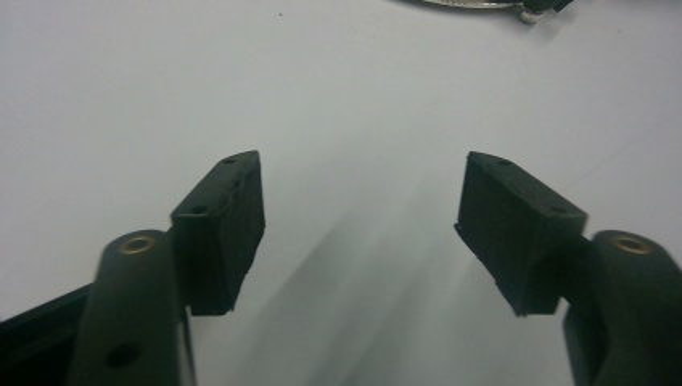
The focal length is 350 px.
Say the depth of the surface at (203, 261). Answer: 7.4 cm
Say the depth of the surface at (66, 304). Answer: 6.3 cm
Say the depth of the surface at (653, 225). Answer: 13.2 cm
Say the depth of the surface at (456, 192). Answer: 14.1 cm
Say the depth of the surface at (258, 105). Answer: 16.7 cm
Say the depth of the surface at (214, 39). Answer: 19.2 cm
